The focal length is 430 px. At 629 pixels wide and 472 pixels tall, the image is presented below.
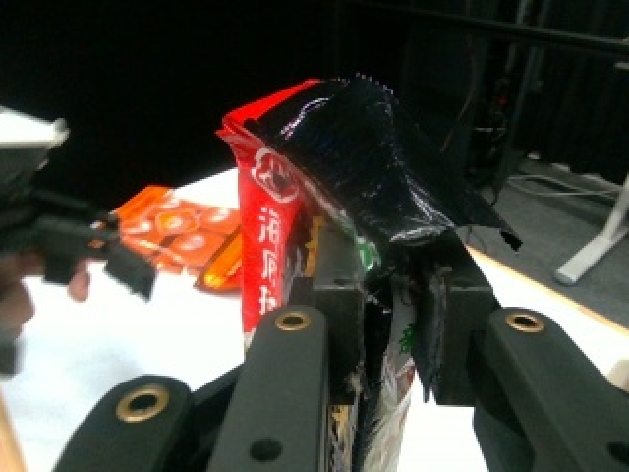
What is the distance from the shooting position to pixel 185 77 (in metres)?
1.299

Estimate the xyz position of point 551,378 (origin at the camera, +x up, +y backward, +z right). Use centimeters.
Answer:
(-1.9, -5.6, 3.2)

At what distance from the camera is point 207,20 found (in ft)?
4.160

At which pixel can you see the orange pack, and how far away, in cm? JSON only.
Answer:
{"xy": [175, 236], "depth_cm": 56.1}

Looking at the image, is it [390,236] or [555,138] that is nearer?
[390,236]

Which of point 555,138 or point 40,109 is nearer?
point 40,109

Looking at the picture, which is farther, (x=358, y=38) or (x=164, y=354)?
(x=358, y=38)

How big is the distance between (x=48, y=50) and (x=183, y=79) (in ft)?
1.161

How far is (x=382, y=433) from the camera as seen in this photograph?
9.7cm

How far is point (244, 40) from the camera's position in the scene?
138.5 centimetres

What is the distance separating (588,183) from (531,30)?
4.142ft

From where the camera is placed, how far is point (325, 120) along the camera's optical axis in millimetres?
111

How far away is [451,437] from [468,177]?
1617 mm

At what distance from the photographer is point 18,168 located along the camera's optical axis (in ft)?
0.863

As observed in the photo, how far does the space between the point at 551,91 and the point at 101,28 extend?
6.252 feet

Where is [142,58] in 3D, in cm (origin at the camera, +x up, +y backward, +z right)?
(48.4, -118.8, -46.5)

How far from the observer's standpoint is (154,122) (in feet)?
4.227

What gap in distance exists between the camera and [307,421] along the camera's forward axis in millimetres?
52
